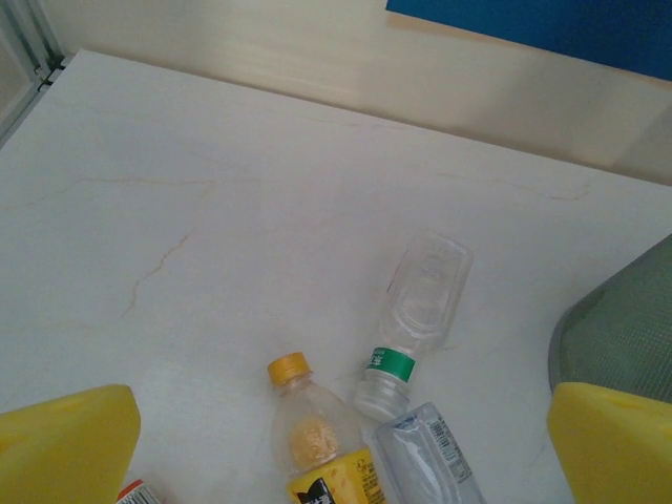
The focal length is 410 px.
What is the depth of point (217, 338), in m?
0.349
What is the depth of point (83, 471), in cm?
7.6
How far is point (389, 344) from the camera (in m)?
0.328
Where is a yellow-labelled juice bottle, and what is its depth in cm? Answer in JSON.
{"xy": [322, 456], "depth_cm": 27.1}
